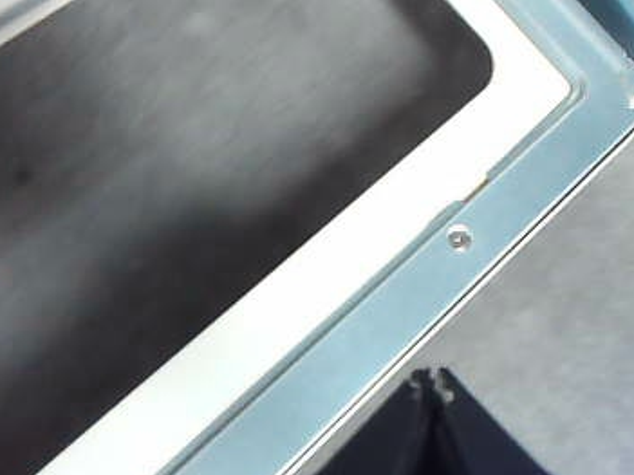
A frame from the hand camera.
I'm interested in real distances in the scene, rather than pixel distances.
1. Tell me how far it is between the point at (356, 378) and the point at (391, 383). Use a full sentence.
The distance of the point at (356, 378) from the point at (391, 383) is about 5.3 centimetres.
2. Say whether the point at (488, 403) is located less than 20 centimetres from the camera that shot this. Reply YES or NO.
NO
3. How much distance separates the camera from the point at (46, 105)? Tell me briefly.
The camera depth at the point at (46, 105) is 26.7 centimetres.
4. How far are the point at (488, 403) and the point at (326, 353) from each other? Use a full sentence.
Measured point to point, the point at (488, 403) and the point at (326, 353) are 8.1 centimetres apart.
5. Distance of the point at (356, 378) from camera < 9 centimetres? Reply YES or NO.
NO
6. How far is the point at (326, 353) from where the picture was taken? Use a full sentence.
Along the camera's viewing axis, the point at (326, 353) is 22.0 centimetres out.
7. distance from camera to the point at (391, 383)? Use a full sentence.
Along the camera's viewing axis, the point at (391, 383) is 26.9 centimetres out.
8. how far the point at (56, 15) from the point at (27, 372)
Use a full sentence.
The point at (56, 15) and the point at (27, 372) are 11.1 centimetres apart.
